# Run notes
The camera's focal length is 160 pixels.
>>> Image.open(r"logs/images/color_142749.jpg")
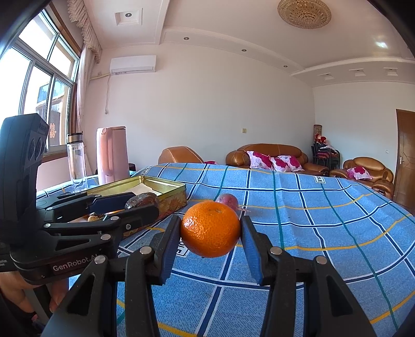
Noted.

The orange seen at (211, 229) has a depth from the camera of 0.10 m.
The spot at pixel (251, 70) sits 2.71 m from the camera.
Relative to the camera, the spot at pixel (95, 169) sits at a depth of 2.17 m.
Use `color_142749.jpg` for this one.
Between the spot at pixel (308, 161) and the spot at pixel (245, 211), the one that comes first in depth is the spot at pixel (245, 211).
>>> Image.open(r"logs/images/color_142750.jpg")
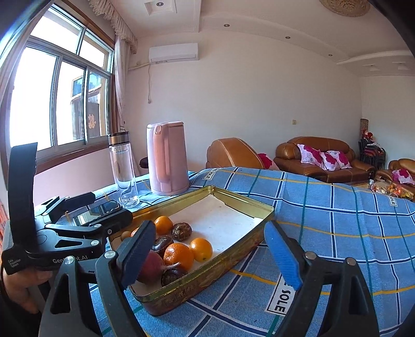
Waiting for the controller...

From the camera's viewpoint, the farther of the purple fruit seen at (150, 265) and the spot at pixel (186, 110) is the spot at pixel (186, 110).
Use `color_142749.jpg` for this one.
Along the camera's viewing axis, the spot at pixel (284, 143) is 3.34 m out.
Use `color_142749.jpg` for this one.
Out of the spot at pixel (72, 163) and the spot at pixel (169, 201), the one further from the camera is the spot at pixel (72, 163).
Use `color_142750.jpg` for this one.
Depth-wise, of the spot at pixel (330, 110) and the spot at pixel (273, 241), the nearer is the spot at pixel (273, 241).
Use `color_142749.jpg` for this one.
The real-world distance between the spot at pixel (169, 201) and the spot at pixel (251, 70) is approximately 3.47 m.
